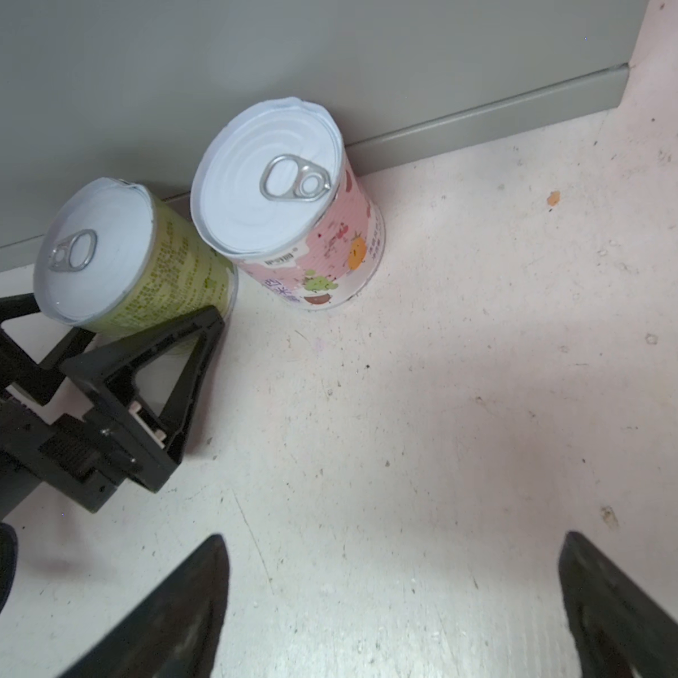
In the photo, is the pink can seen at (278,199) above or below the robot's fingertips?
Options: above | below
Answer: above
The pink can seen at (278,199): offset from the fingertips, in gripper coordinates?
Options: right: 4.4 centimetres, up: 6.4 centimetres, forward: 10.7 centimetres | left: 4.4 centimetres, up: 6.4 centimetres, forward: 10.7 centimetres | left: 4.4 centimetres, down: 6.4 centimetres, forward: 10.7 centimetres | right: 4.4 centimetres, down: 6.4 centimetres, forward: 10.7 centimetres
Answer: left: 4.4 centimetres, up: 6.4 centimetres, forward: 10.7 centimetres
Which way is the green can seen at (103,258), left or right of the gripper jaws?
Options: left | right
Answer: left
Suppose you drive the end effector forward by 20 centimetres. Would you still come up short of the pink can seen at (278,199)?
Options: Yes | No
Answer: No
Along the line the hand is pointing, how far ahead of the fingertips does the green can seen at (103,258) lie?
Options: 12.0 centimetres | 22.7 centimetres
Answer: 12.0 centimetres
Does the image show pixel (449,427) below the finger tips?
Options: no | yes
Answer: no
